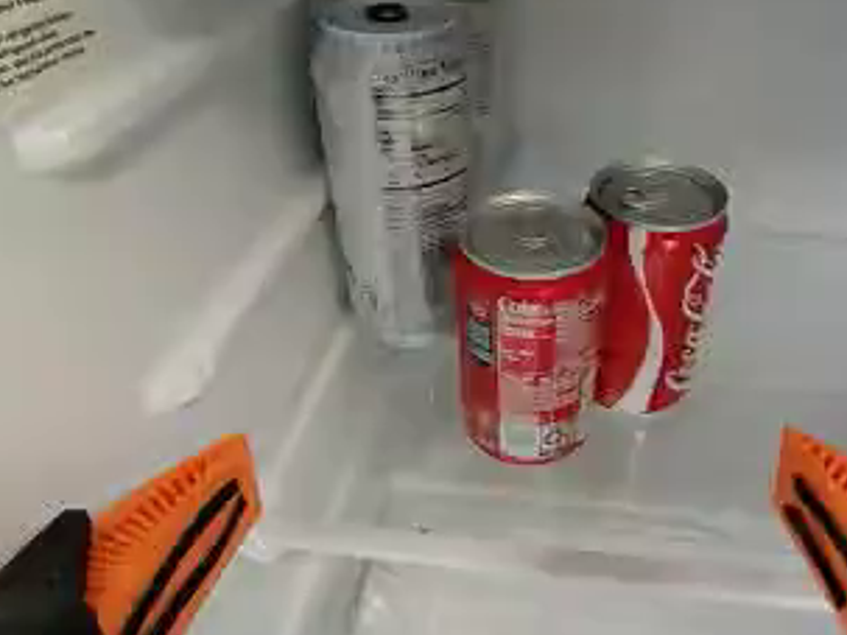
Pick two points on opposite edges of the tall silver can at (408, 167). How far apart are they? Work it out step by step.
Physical size ≈ 6.0 cm
Edges: (330, 174), (470, 163)
Size in pixels = √((470 - 330)² + (174 - 163)²) = 140 px
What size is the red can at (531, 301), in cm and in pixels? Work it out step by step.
Physical size ≈ 11.2 cm
Edges: (531, 194), (531, 462)
Size in pixels = 462 - 194 = 268 px
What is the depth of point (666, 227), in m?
0.25
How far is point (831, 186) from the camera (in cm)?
42.4
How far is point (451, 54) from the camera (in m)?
0.27
